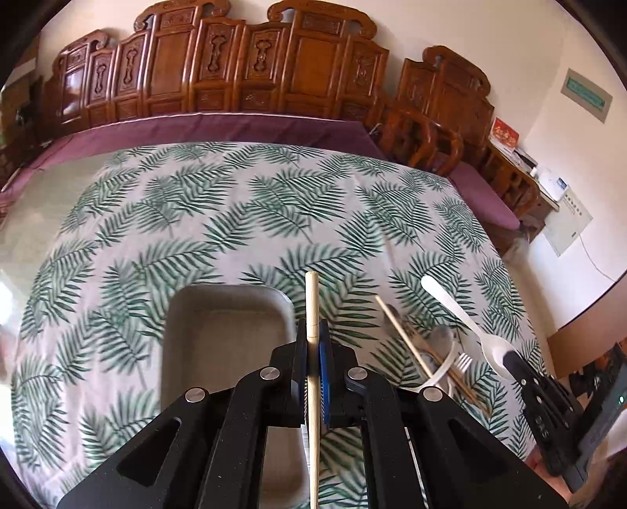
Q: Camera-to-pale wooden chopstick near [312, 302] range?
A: It's about 0.11 metres away.
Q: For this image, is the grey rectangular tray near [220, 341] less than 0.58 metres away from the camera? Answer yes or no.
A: Yes.
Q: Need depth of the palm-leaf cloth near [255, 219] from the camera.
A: I'd estimate 0.36 metres.
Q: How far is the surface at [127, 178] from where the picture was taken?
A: I'd say 0.36 metres.
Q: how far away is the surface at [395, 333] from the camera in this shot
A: 0.29 metres.
